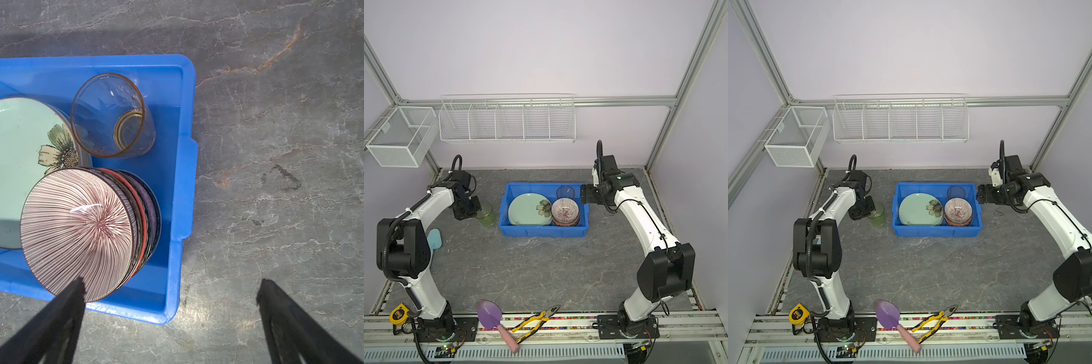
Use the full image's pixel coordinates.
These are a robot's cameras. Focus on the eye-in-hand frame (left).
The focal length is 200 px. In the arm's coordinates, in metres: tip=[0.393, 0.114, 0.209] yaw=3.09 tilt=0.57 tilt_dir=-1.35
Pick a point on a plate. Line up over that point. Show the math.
Plate: at (3, 158)
Going straight down, the gripper lands at: (187, 241)
Offset right in the image ≈ -0.276 m
Offset up in the image ≈ 0.093 m
Image right, in the arm's axes = (cos(yaw), sin(yaw)) = (cos(3.09), sin(3.09)) = (-0.999, 0.052)
Image up, in the arm's axes = (-sin(yaw), cos(yaw)) = (-0.052, -0.999)
Move = offset right · image right + offset up · image up = -0.276 · (-0.999, 0.052) + 0.093 · (-0.052, -0.999) = (0.271, -0.107) m
New position = tip + move = (0.393, 0.114) + (0.271, -0.107) = (0.664, 0.007) m
Distance to move = √(0.271² + (-0.107)²) = 0.291 m
Lined up before the move (within 0.02 m)? 0.291 ≥ 0.02, so no
